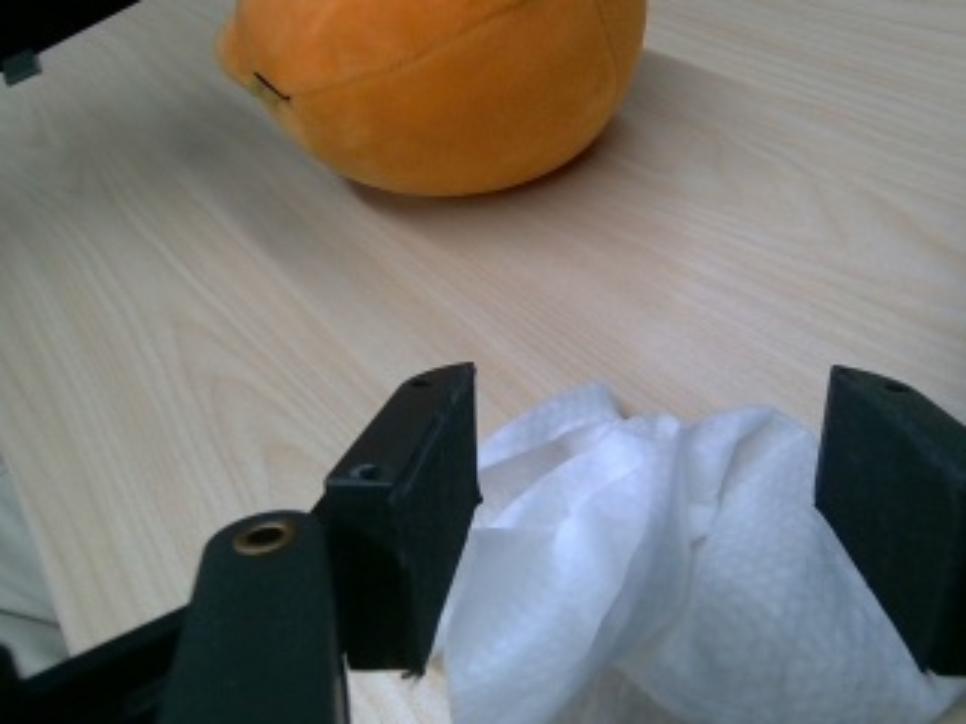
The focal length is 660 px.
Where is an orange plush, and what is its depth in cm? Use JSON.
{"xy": [445, 98], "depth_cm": 19.4}
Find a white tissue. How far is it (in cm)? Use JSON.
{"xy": [662, 601], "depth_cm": 12.9}
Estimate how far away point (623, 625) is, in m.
0.124
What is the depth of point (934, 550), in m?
0.072
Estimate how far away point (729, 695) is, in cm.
12.0
